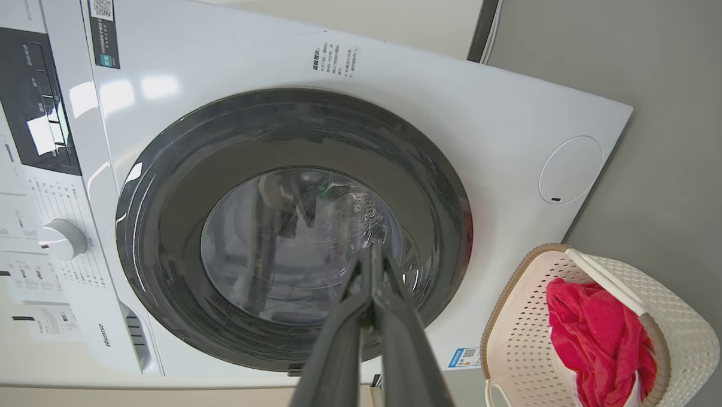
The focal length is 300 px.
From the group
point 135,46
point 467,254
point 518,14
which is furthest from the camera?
point 518,14

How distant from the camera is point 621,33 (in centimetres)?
49.0

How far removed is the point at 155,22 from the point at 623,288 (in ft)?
1.865

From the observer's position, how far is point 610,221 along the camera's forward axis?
18.16 inches

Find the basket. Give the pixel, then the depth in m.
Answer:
(519, 349), 0.495 m

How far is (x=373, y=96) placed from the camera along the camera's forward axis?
0.372 meters

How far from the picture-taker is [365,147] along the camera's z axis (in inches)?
14.34

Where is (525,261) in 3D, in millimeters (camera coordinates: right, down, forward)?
(249, 87, 431)

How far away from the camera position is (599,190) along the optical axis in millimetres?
489

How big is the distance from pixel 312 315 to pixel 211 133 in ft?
1.166

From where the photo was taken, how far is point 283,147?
0.350 meters

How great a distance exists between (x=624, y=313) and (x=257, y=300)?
0.532 meters

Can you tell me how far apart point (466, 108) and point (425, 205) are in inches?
5.48

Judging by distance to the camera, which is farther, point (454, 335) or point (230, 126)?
point (454, 335)

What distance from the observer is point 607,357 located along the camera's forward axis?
13.04 inches

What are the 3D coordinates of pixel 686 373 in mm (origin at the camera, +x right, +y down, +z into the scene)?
(328, 169, 254)

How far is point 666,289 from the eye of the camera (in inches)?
13.15

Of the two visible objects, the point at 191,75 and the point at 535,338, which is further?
the point at 535,338
